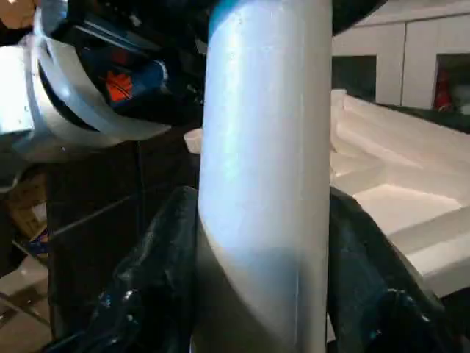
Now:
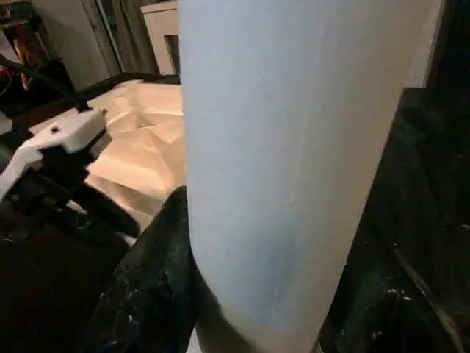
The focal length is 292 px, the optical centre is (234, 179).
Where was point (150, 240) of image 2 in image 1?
on the gripper
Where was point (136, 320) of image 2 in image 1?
on the gripper
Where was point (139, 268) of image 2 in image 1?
on the gripper
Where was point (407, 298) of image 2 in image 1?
on the gripper
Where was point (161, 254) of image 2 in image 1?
on the gripper
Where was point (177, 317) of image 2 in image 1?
on the gripper
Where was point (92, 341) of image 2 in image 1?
on the gripper
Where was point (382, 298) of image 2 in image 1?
on the gripper
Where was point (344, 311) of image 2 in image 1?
on the gripper
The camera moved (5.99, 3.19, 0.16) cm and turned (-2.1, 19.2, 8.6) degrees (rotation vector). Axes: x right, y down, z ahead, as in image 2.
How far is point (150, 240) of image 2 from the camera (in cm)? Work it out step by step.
Same point in image 1: it moves with the camera, so can't triangulate
Depth ≈ 7.0 cm
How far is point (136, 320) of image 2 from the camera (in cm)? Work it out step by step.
Same point in image 1: it moves with the camera, so can't triangulate
Depth ≈ 5.2 cm
